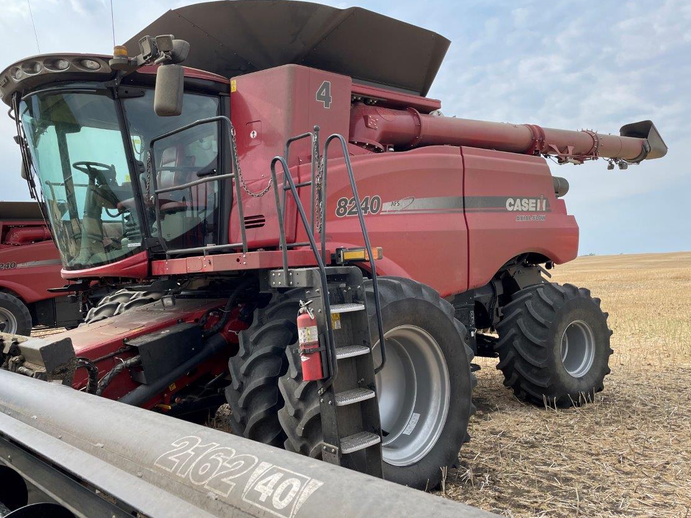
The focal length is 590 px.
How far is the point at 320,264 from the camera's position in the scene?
8.55 feet

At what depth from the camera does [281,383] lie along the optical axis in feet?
8.97

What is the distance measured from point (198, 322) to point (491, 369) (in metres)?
4.12

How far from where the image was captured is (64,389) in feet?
7.18

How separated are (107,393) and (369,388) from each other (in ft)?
5.56

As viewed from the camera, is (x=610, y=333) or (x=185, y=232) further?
(x=610, y=333)

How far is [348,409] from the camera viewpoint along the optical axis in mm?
2663

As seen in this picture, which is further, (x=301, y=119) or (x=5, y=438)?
(x=301, y=119)

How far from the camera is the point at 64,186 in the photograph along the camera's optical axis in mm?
4035

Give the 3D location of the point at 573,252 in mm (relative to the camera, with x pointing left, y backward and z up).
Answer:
(-2355, -6125, 68)

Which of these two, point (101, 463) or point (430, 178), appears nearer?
point (101, 463)

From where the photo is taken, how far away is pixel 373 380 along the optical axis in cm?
274

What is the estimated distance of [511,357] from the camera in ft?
16.3

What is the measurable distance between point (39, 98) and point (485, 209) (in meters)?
3.50

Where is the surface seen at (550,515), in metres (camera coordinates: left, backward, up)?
(-0.99, -2.86, -1.24)

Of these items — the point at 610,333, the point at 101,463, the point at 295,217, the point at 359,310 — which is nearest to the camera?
the point at 101,463

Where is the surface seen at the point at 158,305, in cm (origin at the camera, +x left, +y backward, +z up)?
(140, -439, -35)

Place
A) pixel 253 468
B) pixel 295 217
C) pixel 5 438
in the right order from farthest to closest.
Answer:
pixel 295 217
pixel 5 438
pixel 253 468

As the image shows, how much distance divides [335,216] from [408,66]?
1803 mm

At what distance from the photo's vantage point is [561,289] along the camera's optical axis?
5.23 meters

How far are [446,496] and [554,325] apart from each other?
2.28 m

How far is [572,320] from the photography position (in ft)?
17.1

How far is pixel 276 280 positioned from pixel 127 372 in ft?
4.22
